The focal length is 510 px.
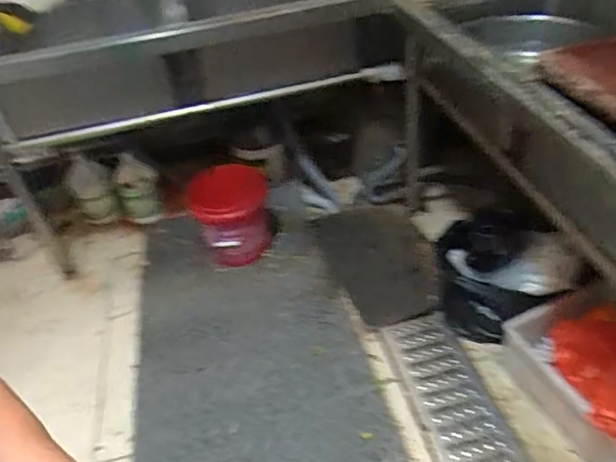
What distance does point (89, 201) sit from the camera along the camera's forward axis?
186.3 centimetres

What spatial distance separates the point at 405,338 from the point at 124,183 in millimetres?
1106

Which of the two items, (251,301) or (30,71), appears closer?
(30,71)

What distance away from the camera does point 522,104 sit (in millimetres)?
941

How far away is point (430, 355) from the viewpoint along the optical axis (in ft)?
4.657

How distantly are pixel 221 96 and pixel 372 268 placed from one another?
738 mm

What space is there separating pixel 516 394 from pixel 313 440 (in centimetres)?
52.9

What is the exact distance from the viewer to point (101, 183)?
1841mm

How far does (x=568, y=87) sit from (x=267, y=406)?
1.028 metres

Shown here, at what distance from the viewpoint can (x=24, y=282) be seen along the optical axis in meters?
1.835

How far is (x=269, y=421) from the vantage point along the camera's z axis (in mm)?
1325

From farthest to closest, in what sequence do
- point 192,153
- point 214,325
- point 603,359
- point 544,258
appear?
point 192,153 → point 214,325 → point 544,258 → point 603,359

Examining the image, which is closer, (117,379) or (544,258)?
(544,258)

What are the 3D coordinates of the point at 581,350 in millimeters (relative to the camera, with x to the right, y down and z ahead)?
(624, 272, 1156)

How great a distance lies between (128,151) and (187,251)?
414 mm

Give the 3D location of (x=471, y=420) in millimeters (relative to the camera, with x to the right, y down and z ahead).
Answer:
(410, 473, 1264)

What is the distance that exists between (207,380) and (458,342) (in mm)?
718

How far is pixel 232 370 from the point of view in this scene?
1446 millimetres

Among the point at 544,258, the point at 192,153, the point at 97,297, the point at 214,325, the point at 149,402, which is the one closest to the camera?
the point at 544,258

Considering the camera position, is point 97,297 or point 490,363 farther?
point 97,297

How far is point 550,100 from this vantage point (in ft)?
2.991

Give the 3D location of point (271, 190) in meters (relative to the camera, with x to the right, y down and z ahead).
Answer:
(-0.133, -0.151, 1.871)

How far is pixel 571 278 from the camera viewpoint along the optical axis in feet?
4.076
